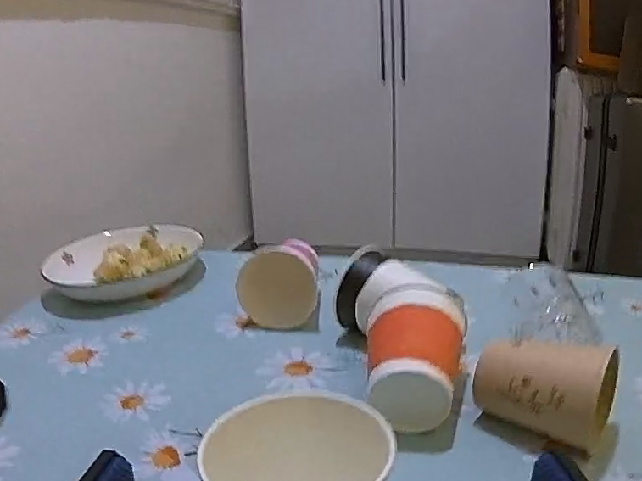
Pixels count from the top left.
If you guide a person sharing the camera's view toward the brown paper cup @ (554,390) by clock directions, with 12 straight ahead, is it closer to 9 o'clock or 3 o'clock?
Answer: 3 o'clock.
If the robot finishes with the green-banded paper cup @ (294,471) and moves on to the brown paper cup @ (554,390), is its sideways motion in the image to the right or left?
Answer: Right.
